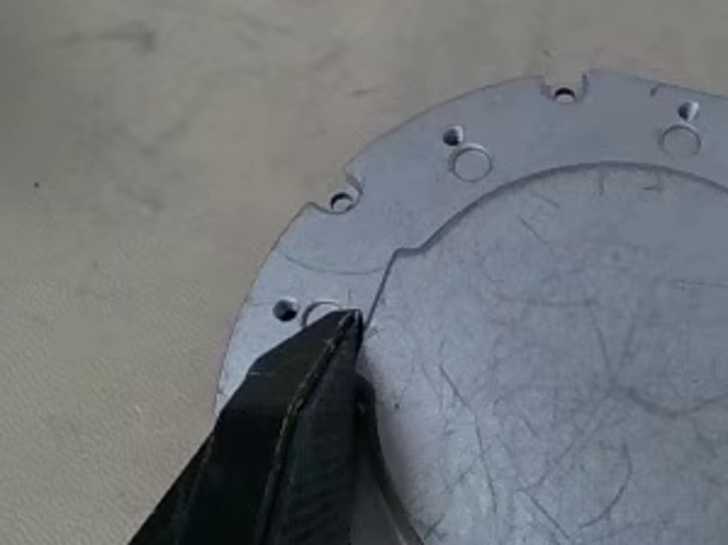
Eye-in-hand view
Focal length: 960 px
[request] depth from camera for the spot at pixel (719, 429)
[reply] 9.2 cm
[request] I wonder if the spot at pixel (702, 23) is further away from the camera than the spot at pixel (609, 290).
[reply] Yes
[request] Guess how far the spot at pixel (441, 281) is from the lens.
[reply] 10.3 cm
[request] How far off is the spot at pixel (10, 108) from the spot at pixel (702, 23)?
[reply] 11.8 cm
[request] distance from camera to the spot at pixel (417, 436)?
[reply] 9.7 cm
[request] Roughly how far is the spot at pixel (417, 436) from the spot at pixel (719, 429) in the actual scene?
[reply] 3.0 cm
[request] need distance the spot at pixel (417, 380) to the spot at pixel (441, 281)
[reply] 1.1 cm
[request] Of the spot at pixel (417, 380) and the spot at pixel (10, 108), which is a longer way from the camera?
[reply] The spot at pixel (10, 108)
